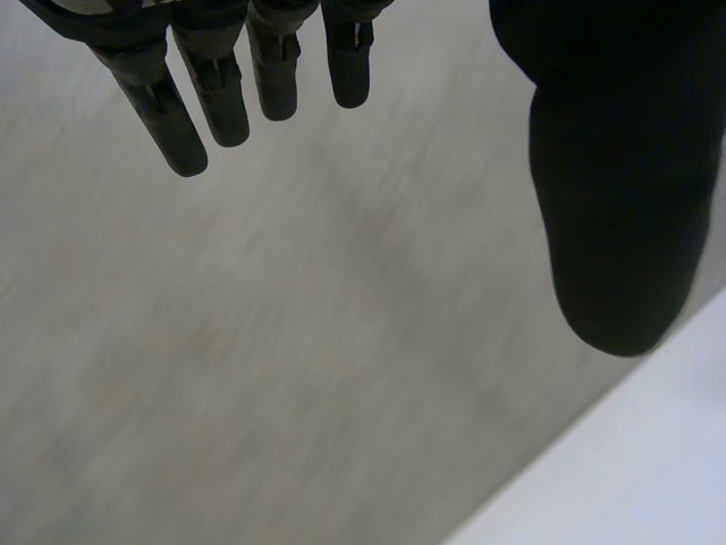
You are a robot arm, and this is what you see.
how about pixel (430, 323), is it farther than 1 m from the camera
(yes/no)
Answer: no
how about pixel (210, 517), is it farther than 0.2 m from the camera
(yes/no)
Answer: yes
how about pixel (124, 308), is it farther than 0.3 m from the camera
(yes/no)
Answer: yes
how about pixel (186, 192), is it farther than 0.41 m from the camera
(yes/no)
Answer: yes
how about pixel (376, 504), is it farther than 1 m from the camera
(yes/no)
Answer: no
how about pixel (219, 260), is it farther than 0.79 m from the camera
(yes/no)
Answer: no
